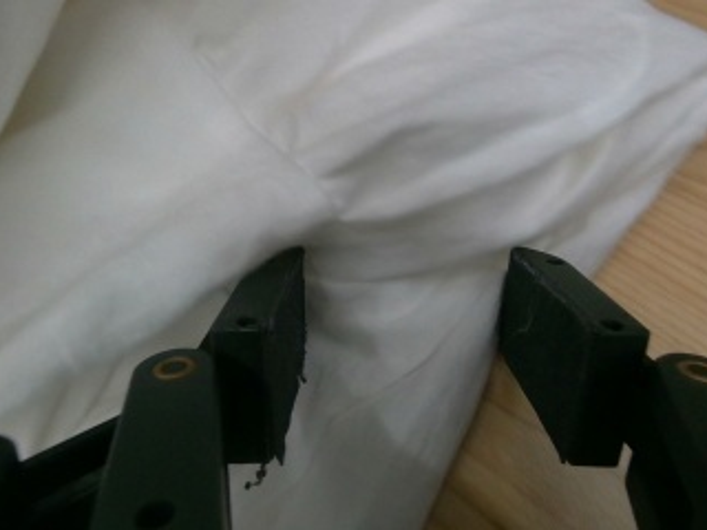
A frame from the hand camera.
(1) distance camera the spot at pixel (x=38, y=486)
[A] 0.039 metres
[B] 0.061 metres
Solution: B
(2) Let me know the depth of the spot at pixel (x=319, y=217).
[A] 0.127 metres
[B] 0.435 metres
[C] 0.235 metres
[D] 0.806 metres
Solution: A
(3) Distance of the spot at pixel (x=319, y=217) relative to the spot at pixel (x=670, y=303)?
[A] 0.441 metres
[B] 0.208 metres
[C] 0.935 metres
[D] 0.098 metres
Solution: D
